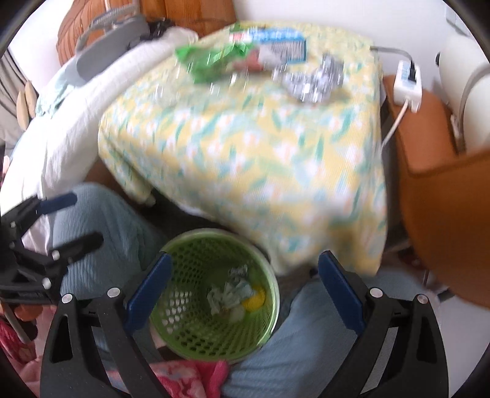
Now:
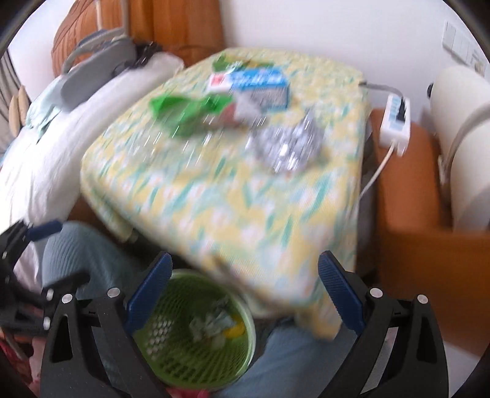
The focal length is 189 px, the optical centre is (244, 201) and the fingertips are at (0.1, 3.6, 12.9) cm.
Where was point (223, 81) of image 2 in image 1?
[243, 36]
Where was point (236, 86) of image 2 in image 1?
[256, 40]
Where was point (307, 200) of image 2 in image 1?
[335, 124]
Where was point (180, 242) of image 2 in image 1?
[209, 164]
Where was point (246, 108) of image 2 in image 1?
[269, 55]
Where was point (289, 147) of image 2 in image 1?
[311, 86]
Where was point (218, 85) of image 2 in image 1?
[239, 39]
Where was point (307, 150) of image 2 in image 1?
[330, 85]
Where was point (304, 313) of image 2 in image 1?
[345, 236]
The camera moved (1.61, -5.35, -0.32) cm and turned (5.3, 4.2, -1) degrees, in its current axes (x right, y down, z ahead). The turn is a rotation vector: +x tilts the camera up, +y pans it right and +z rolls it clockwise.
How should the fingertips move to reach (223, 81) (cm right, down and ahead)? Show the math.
Match in image 1: (243, 36)
Lens distortion: too large to triangulate
Depth ≈ 21.5 cm
Right of the camera ≈ -2.8 cm
Down from the camera ≈ -16.1 cm
From the fingertips = (right, down, depth) - fingertips = (-2.8, -16.1, 21.5) - (0.1, 3.6, 12.9) = (-2.9, -19.7, 8.6) cm
Between the fingers? no
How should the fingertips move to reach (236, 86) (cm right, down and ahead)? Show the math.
Match in image 1: (256, 40)
Lens distortion: too large to triangulate
Depth ≈ 20.4 cm
Right of the camera ≈ -1.0 cm
Down from the camera ≈ -14.4 cm
From the fingertips = (right, down, depth) - fingertips = (-1.0, -14.4, 20.4) - (0.1, 3.6, 12.9) = (-1.1, -18.0, 7.5) cm
Between the fingers? no
